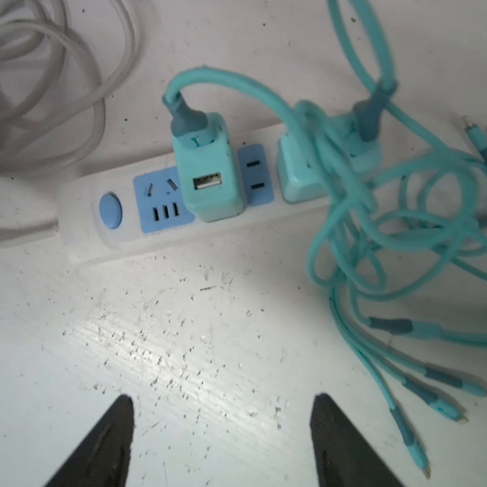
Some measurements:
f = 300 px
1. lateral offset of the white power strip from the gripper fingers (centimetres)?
Left by 7.8 cm
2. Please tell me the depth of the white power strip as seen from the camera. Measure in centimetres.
18.5 cm
